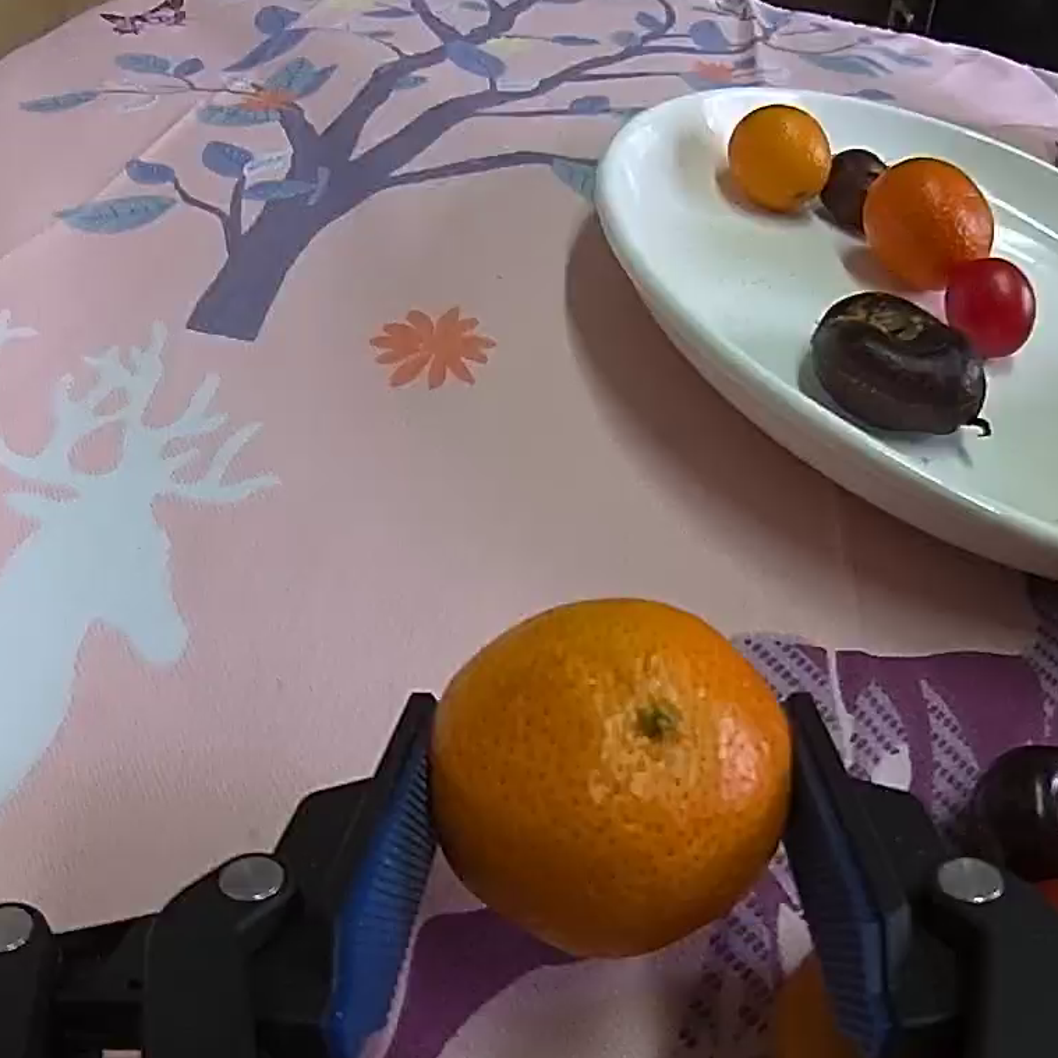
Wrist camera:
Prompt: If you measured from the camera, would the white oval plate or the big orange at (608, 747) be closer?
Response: The big orange

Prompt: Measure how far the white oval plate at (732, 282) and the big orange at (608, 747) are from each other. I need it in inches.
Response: 7.3 in

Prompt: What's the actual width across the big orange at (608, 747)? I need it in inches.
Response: 1.7 in

